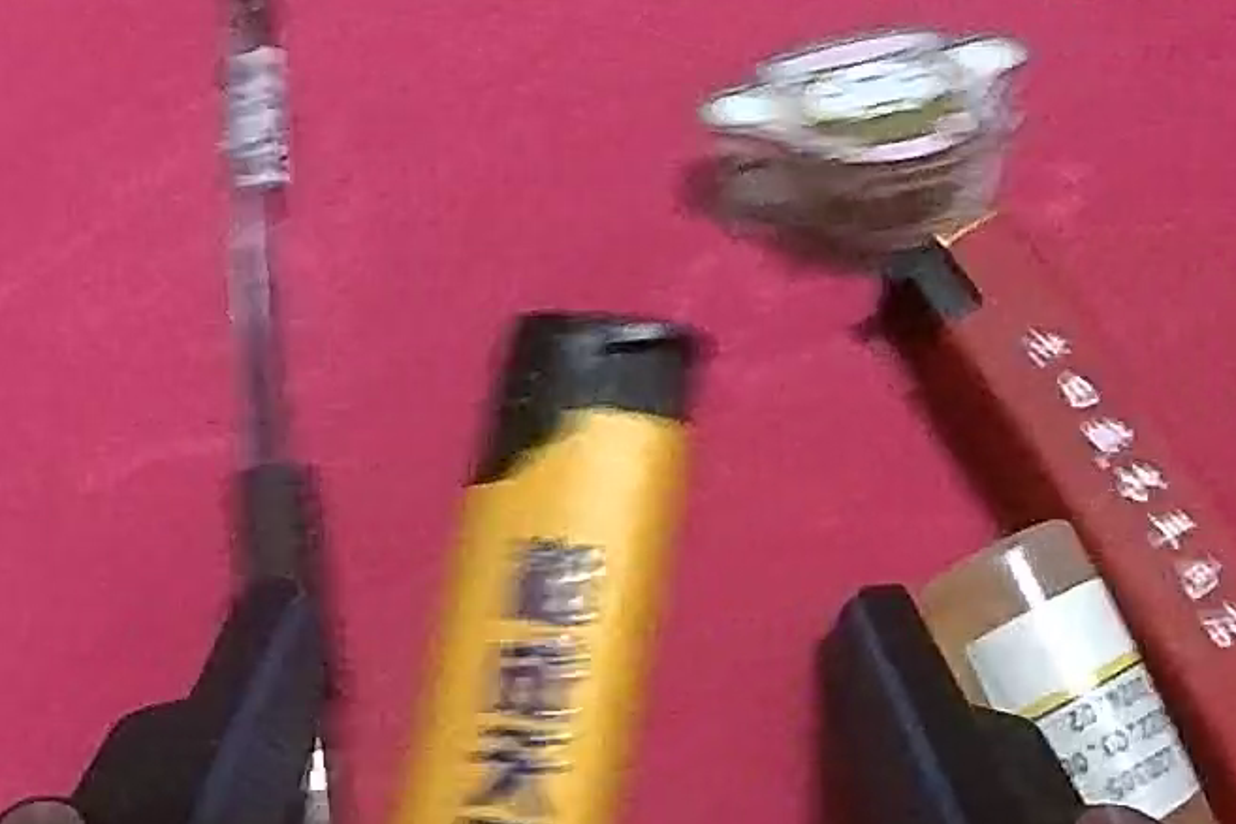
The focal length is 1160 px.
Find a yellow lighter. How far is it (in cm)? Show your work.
Position in the image: (533, 697)
Endpoints: (441, 640), (643, 682)
Span in pixels = √((643 - 441)² + (682 - 640)²) = 206 px
Actual span ≈ 2.2 cm
Distance = focal length × actual span / span in pixels = 1160 × 2.2 / 206 = 12.4 cm
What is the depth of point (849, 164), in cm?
13.9
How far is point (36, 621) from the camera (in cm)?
14.4
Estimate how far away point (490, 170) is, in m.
0.163
